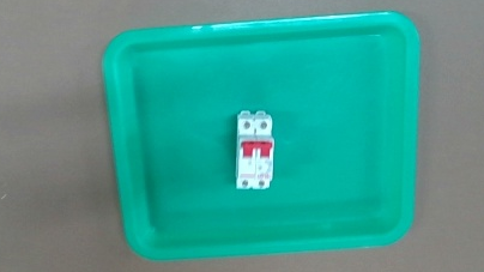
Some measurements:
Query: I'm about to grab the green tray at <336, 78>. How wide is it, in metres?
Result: ~0.334m
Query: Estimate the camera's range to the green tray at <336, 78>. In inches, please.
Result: ~20.3in
